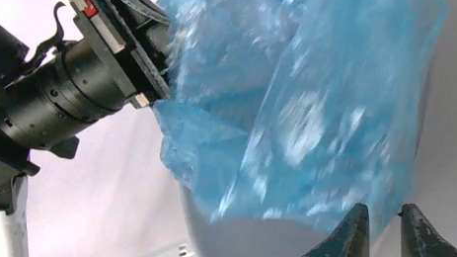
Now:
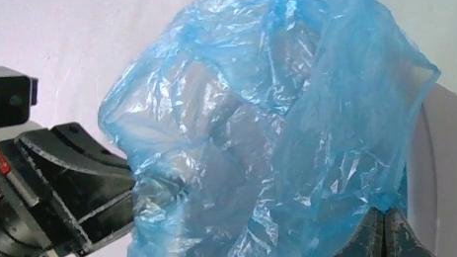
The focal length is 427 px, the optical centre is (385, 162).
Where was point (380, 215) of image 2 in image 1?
on the gripper
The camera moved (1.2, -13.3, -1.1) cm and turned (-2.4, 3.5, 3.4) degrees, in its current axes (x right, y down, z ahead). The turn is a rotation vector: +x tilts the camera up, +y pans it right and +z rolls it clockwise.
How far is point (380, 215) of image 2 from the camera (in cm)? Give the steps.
In image 1: it moves with the camera, so can't triangulate
Depth ≈ 12.8 cm
